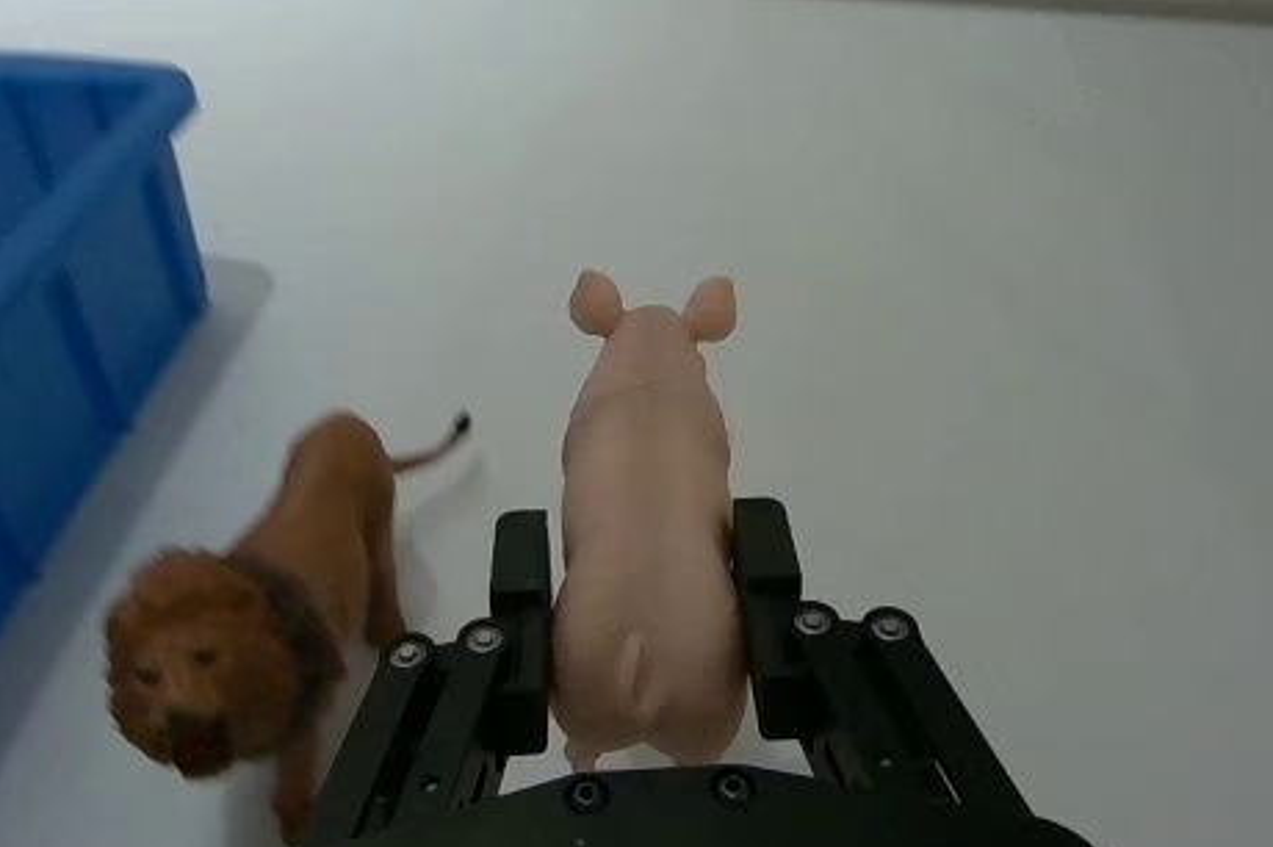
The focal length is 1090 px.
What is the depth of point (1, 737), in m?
0.218
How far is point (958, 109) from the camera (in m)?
0.416
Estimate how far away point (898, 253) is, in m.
0.348
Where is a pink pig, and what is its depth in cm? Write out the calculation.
Position in the image: (648, 419)
Edge pixels: (563, 518), (729, 518)
Size in the image = 729 - 563 = 166 px
Physical size ~ 2.5 cm
Depth = focal length * physical size / size in the image = 1090 * 2.5 / 166 = 16.4 cm
